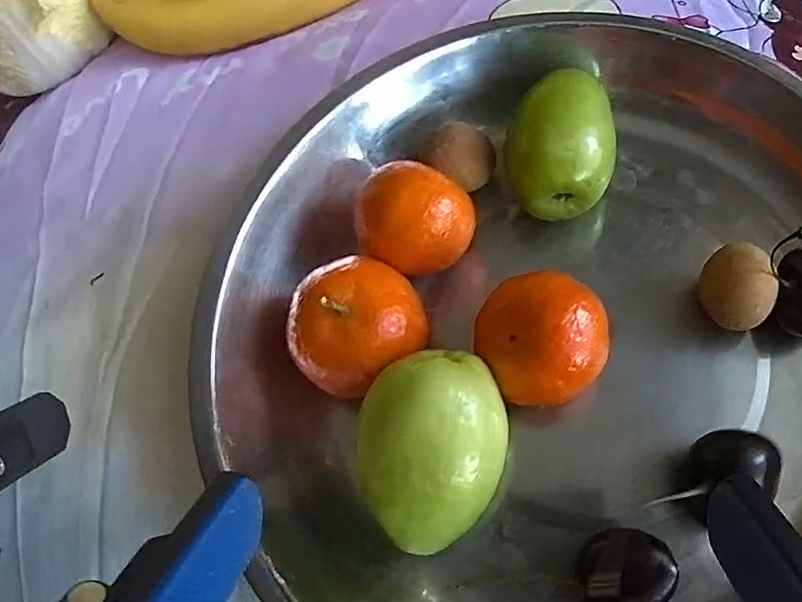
(1) Width across the green fruit at pixel (430, 422), please. Answer in cm. No need to be exact. Return JSON.
Solution: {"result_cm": 4}
(2) How far away does the dark cherry at pixel (625, 568) sit from the point where this was shot in cm? No need to be exact. Return JSON.
Solution: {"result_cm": 13}
(3) Give the depth of the green fruit at pixel (430, 422) relative to the camera. Answer in cm. No need to be exact. Return JSON.
Solution: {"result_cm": 13}
